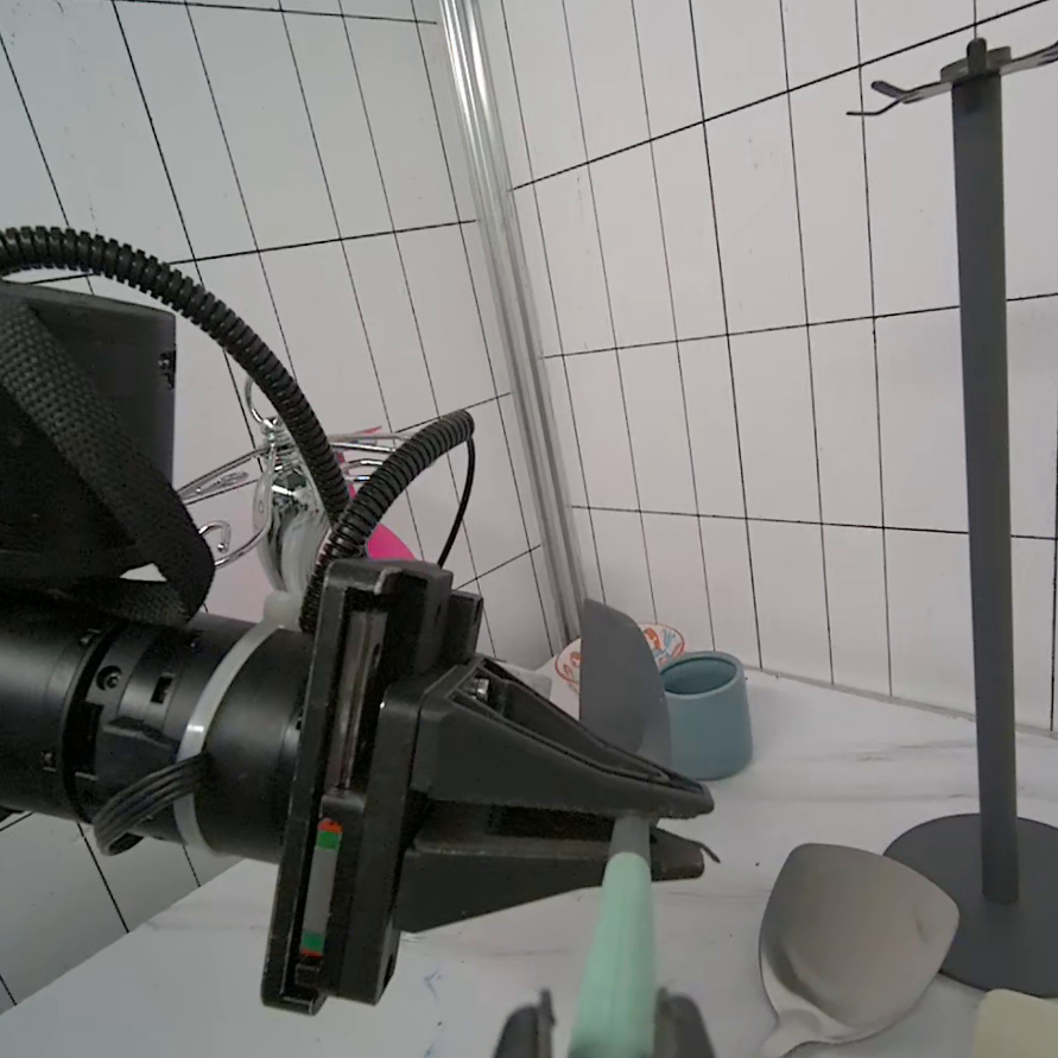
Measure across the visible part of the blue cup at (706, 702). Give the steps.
True size ≈ 9.6 cm
Endpoints: (701, 653), (714, 779)
Size in pixels = √((714 - 701)² + (779 - 653)²) = 127 px
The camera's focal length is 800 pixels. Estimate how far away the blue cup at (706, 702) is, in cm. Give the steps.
Distance from the camera = focal length × true size / size in pixels = 800 × 9.6 / 127 = 60.5 cm
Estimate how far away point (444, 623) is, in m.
0.202
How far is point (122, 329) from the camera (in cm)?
18.1
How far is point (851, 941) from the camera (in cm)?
43.5
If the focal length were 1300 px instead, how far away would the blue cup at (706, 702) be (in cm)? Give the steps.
Distance from the camera = focal length × true size / size in pixels = 1300 × 9.6 / 127 = 98.3 cm
